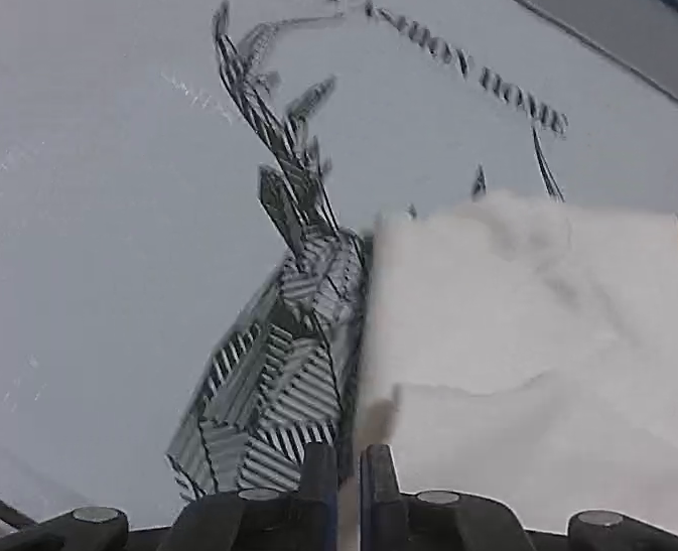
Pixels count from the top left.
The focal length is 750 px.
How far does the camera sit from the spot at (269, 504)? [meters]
0.108 meters
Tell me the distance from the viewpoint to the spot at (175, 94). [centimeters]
27.6 centimeters
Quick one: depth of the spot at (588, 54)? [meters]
0.366 meters
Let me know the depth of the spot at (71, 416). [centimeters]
21.1 centimeters
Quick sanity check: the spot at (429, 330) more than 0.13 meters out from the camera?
yes
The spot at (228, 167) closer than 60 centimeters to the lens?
yes
